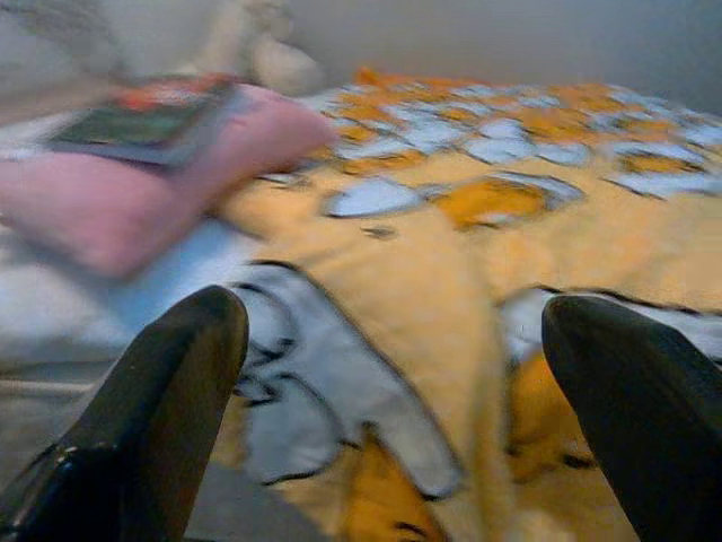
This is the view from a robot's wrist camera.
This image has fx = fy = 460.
Now find how far the surface at x=597, y=438 is from the surface at x=54, y=180.
0.499 metres
please estimate depth for the surface at x=130, y=234
0.423 metres
What distance is the surface at x=130, y=192 from the camera at?
0.436 metres
